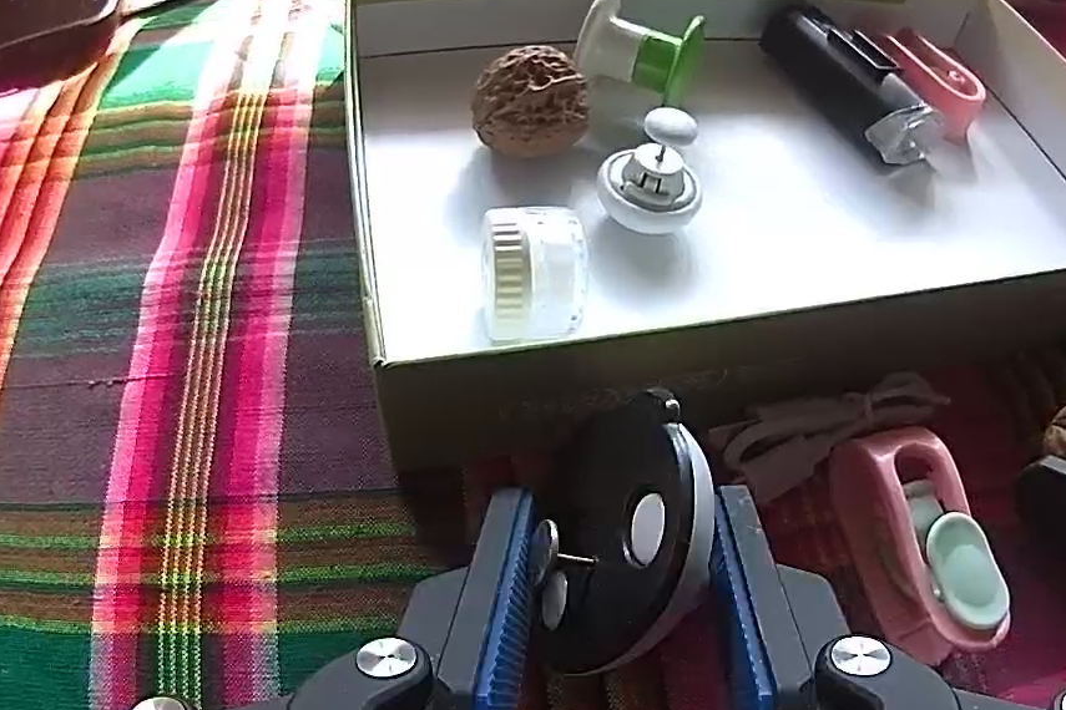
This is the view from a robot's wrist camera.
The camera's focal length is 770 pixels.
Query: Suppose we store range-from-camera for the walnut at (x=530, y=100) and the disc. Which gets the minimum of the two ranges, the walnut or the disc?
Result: the disc
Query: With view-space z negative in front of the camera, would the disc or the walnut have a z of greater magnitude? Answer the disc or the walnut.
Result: the walnut
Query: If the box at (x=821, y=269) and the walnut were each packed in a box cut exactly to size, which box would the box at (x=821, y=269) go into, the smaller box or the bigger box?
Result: the bigger box
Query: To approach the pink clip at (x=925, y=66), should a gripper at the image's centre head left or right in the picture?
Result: right
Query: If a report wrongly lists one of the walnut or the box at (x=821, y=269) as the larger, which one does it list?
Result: the walnut
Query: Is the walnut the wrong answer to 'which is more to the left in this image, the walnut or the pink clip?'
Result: no
